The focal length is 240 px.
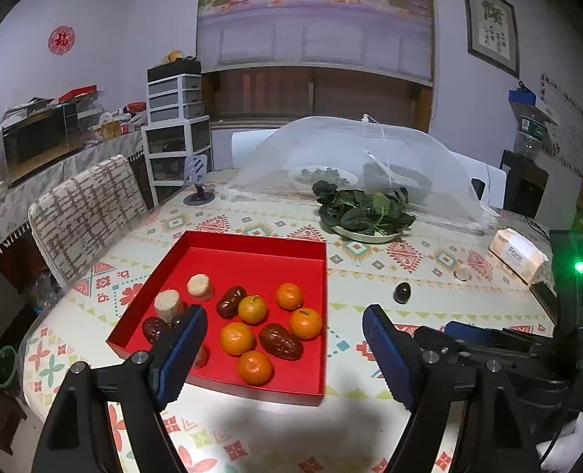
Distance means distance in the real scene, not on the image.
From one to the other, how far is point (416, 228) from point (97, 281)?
642mm

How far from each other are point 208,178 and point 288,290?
0.544m

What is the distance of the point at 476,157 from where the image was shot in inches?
48.92

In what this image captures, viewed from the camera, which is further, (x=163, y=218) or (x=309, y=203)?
(x=309, y=203)

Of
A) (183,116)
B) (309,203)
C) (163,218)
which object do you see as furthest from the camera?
(183,116)

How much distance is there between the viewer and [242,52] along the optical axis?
1.177m

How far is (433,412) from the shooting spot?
0.141ft

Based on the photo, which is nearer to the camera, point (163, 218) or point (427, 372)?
point (427, 372)

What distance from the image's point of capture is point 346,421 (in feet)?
0.566

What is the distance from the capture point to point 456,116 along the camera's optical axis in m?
1.146

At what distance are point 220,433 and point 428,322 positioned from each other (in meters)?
0.281

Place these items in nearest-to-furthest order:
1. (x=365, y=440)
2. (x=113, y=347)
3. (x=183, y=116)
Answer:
(x=365, y=440)
(x=113, y=347)
(x=183, y=116)

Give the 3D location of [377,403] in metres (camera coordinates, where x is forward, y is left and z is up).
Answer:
(0.186, -0.087, -0.166)

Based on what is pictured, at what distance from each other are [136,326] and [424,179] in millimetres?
667

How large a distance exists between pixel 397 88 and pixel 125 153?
5.910 feet

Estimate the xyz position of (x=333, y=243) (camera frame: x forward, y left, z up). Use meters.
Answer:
(0.423, -0.075, -0.013)

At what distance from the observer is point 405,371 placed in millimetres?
64

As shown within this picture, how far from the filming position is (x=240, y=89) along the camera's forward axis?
1465mm

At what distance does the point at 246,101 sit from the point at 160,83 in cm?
62.9

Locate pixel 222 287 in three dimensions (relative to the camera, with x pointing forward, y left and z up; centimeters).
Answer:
(31.8, 9.6, -7.0)

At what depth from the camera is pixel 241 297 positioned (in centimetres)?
27.6

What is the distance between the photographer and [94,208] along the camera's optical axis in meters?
0.496

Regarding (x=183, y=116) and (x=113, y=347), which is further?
(x=183, y=116)
